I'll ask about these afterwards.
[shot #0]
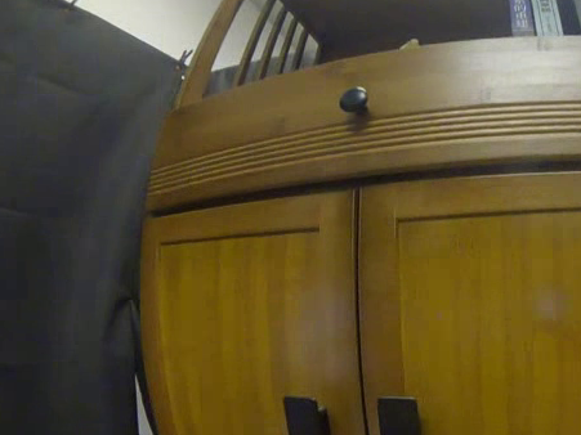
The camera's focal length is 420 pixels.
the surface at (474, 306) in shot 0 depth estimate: 26.9 cm
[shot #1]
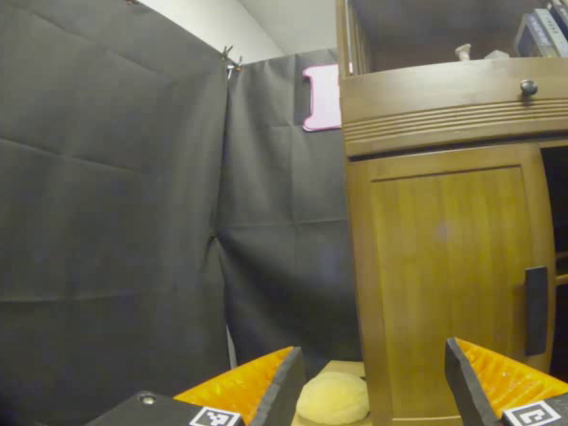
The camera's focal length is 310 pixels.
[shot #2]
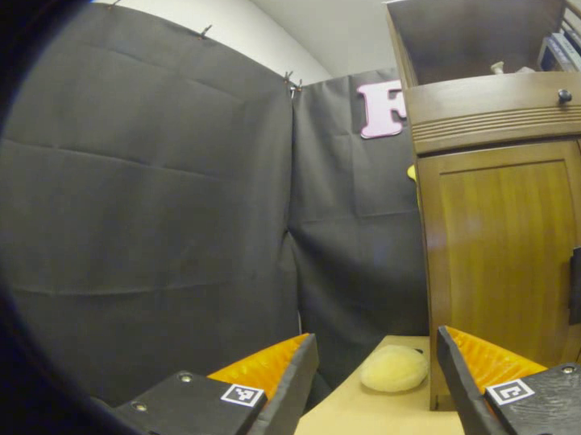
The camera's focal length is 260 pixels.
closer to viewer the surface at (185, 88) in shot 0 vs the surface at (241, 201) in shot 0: The surface at (241, 201) in shot 0
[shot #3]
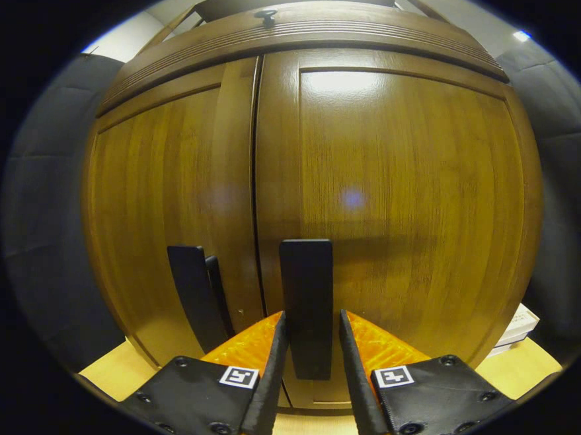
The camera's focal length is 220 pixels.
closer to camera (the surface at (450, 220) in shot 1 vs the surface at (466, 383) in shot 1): The surface at (466, 383) in shot 1
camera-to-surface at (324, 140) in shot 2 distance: 76.8 cm
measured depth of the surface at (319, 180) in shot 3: 13.9 cm
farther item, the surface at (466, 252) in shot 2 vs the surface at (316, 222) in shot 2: The surface at (316, 222) in shot 2
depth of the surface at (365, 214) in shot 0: 33.3 cm
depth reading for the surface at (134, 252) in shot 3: 17.4 cm
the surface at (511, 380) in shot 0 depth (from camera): 24.1 cm
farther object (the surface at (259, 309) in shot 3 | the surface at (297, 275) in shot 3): The surface at (259, 309) in shot 3
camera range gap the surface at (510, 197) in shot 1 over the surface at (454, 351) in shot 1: 13.7 cm
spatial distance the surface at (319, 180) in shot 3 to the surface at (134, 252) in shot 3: 19.8 cm
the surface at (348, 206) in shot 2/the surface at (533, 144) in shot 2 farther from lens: The surface at (348, 206) in shot 2
